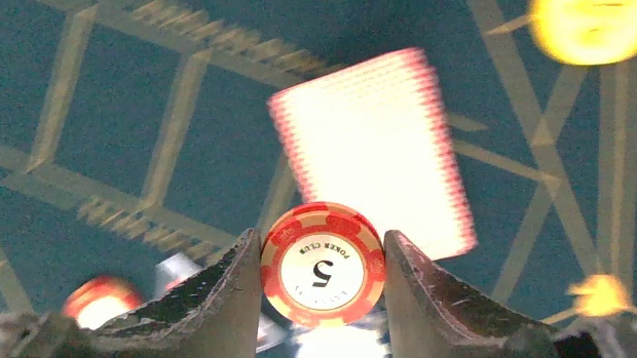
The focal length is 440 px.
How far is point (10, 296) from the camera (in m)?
0.245
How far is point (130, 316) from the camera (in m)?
0.079
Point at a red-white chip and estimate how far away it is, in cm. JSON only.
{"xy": [323, 257], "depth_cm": 13.6}
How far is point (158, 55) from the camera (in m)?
0.223
